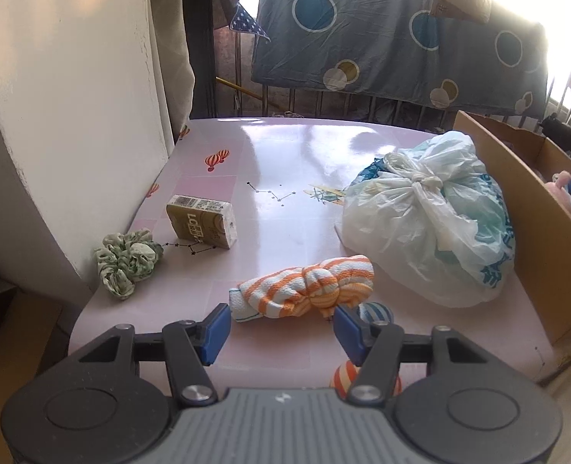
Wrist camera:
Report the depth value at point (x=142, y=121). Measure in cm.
36.5
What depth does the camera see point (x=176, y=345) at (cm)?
8.1
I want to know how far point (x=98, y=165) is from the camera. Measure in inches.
11.0
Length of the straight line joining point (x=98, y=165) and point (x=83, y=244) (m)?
0.094
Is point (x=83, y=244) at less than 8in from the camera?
Nope
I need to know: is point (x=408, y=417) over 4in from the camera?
Nope
